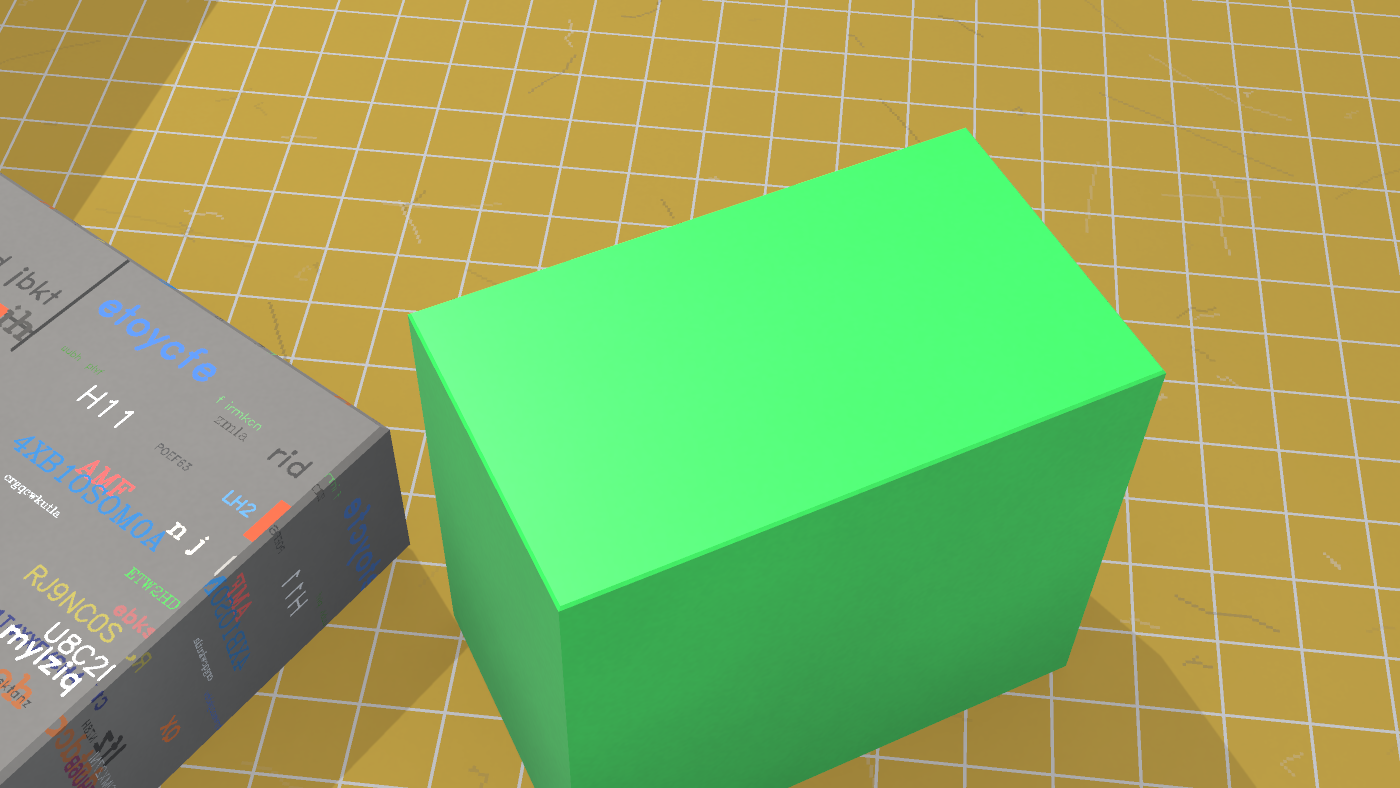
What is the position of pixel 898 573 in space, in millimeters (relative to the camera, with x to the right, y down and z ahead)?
(22, 20, 203)

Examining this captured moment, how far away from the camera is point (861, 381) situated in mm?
194

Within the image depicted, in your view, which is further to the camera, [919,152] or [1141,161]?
[1141,161]

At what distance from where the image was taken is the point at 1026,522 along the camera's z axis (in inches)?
8.17

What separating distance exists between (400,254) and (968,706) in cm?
11.2

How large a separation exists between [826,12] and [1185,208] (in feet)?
0.237

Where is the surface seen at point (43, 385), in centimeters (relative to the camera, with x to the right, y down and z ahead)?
(-8.3, -0.1, 23.5)

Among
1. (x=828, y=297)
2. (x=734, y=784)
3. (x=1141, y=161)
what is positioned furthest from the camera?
(x=1141, y=161)

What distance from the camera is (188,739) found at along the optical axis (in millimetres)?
230

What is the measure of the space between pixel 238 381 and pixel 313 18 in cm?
10.6

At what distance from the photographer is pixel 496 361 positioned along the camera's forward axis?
0.195 m

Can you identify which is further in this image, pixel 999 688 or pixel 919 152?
pixel 999 688

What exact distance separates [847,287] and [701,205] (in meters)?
0.096

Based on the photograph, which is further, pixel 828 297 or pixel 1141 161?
pixel 1141 161

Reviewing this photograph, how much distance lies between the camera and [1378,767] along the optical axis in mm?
236

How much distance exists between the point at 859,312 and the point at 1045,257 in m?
0.023

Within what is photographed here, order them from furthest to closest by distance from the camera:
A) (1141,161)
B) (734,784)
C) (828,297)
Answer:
1. (1141,161)
2. (734,784)
3. (828,297)

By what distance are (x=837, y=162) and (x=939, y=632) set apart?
10.6 centimetres

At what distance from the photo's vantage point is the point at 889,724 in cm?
23.2

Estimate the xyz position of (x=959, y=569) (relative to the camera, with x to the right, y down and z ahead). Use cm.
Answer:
(2.9, 2.0, 20.9)

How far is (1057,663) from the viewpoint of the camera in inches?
9.52

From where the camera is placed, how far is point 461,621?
0.793 feet

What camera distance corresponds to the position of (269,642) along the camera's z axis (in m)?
0.235
